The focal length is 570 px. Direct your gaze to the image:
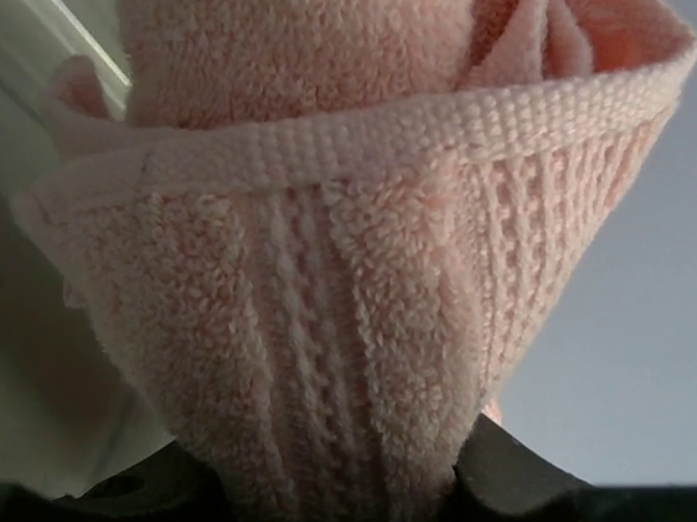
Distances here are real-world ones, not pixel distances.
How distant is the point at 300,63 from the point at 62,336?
0.472ft

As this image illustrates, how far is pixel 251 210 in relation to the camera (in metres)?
0.060

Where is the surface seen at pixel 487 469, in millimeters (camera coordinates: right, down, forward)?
(19, 29, 77)

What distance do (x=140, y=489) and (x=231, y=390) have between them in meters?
0.019

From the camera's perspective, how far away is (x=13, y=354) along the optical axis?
0.519 feet

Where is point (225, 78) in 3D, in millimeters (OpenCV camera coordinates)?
(-13, -20, 63)

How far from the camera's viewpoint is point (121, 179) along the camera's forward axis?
0.061 meters

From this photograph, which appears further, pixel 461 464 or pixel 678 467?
pixel 678 467

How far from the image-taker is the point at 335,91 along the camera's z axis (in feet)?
0.205

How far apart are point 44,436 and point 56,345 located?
1.00 inches

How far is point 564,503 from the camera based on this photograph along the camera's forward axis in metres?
0.033

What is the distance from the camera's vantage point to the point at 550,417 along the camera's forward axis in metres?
0.385

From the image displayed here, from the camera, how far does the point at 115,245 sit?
6.3 centimetres

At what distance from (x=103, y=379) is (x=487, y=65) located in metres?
0.167

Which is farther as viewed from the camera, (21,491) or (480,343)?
(480,343)

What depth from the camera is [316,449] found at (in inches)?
2.70

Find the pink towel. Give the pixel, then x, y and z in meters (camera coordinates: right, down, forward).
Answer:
[354, 206], at (0.001, -0.006, 0.058)

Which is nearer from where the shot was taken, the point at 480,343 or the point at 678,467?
the point at 480,343
